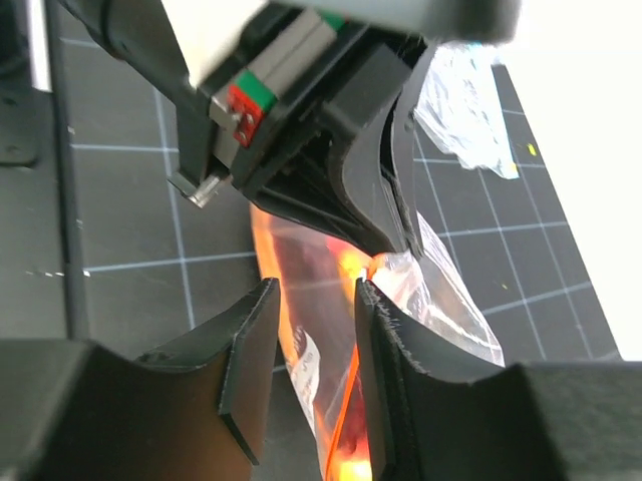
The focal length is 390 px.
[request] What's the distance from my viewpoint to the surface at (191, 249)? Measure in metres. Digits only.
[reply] 0.334
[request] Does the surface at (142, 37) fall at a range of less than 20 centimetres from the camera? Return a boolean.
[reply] true
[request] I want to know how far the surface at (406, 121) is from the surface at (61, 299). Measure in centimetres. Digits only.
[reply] 27.2
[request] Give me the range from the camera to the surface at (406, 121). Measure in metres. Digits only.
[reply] 0.128
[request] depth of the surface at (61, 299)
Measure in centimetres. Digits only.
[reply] 27.7
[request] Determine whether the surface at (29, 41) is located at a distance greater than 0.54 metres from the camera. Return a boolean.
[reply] false
